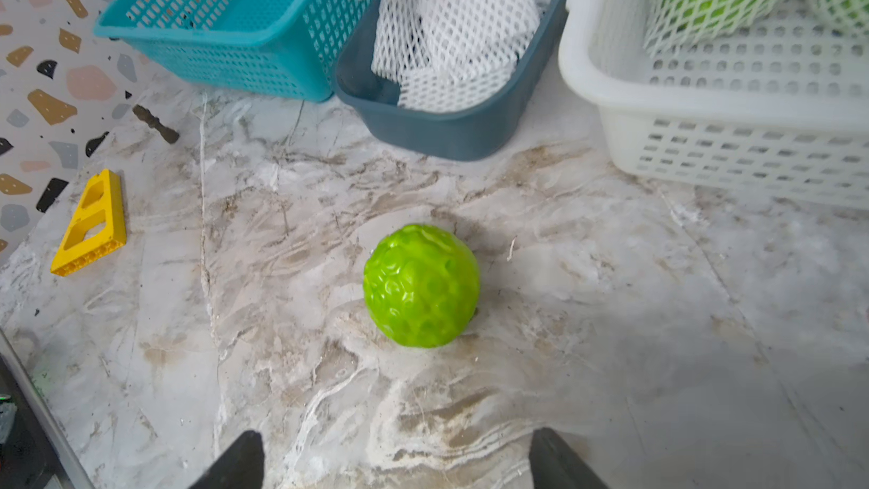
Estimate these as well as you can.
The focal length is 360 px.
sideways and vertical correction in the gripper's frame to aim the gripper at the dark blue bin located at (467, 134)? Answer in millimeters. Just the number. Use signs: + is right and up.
48, 39

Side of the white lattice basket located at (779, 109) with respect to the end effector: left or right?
right

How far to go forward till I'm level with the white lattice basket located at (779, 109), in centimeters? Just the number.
8.1

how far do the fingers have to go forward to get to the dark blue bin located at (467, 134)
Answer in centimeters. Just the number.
20.2

